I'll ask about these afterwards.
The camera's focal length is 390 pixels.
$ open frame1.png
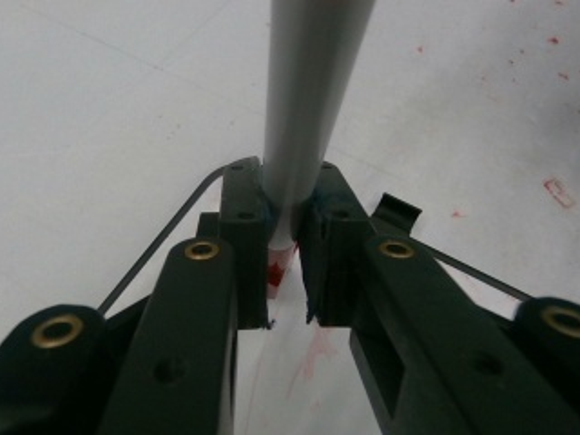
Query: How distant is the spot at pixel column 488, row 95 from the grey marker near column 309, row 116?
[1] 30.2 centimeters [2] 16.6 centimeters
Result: 2
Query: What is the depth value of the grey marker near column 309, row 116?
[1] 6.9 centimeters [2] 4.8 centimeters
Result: 1
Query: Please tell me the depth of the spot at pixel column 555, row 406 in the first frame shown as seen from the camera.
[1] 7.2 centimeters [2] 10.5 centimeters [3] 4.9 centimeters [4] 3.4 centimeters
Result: 3
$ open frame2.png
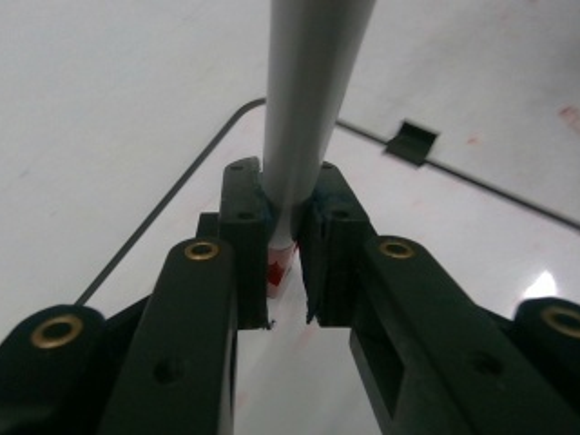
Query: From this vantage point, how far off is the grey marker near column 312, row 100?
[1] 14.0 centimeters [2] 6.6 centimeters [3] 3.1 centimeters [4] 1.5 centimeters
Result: 2
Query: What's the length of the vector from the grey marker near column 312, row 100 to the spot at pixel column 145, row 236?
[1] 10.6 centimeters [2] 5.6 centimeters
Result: 1
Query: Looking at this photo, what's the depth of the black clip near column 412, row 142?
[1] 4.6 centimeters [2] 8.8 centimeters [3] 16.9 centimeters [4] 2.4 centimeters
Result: 3
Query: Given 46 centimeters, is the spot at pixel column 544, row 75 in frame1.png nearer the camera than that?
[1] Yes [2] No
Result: 1
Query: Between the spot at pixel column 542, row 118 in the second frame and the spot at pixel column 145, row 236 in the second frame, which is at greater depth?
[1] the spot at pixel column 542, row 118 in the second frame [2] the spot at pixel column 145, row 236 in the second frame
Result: 1
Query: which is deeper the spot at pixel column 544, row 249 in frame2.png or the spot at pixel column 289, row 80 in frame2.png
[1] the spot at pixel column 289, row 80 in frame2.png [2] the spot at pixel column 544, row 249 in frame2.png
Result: 2
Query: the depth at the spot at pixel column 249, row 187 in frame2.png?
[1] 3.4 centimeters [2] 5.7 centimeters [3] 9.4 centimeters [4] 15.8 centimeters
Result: 3
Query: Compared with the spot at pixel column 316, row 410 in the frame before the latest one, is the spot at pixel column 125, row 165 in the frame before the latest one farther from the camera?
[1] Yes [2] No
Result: 1
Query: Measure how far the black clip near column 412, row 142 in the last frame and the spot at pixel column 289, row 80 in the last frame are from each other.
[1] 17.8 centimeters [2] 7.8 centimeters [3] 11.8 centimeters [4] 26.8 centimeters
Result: 3
